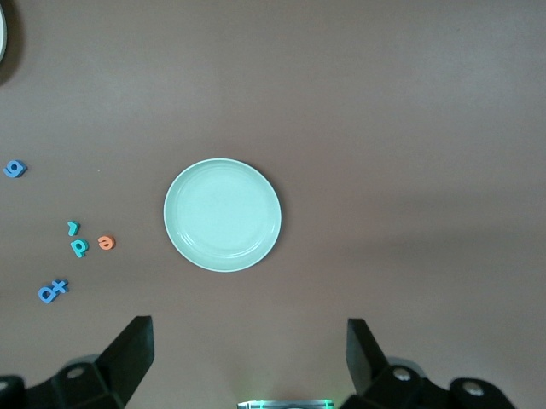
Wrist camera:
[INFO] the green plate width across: 20.1 centimeters
